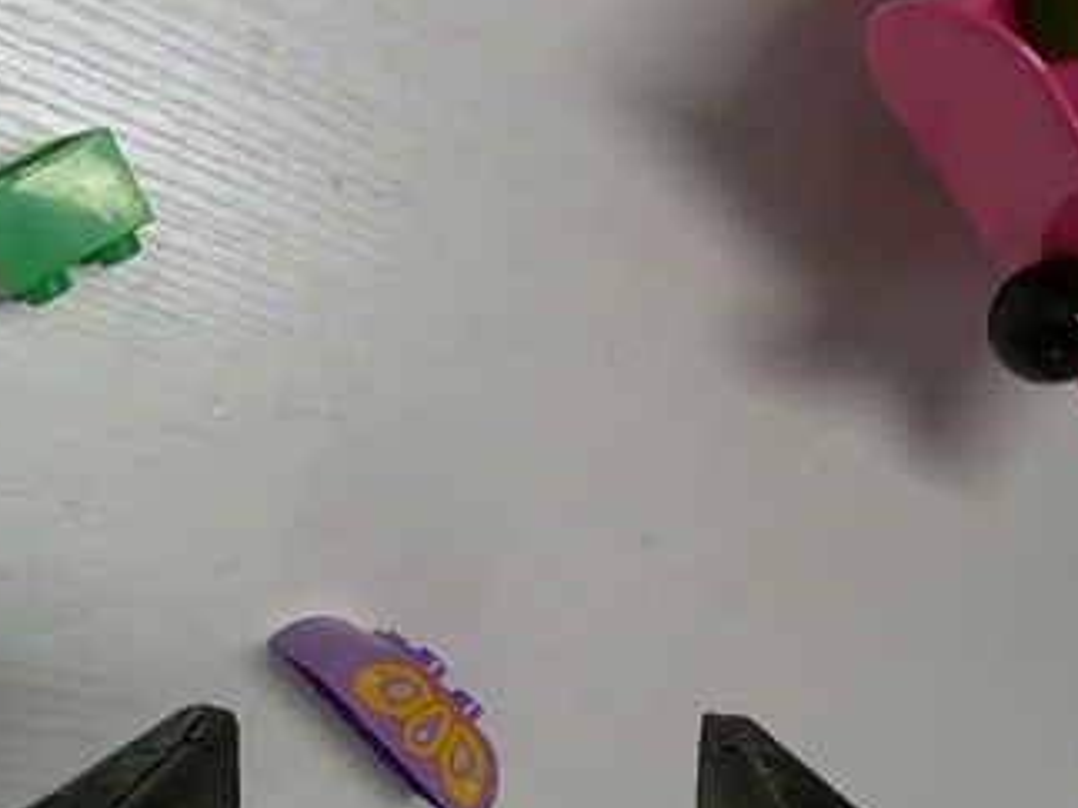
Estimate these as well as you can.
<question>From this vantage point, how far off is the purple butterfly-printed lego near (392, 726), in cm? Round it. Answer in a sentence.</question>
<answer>The purple butterfly-printed lego near (392, 726) is at a depth of 31 cm.</answer>
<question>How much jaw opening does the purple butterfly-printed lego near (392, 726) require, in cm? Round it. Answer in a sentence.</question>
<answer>Edge to edge, the purple butterfly-printed lego near (392, 726) spans 3 cm.</answer>
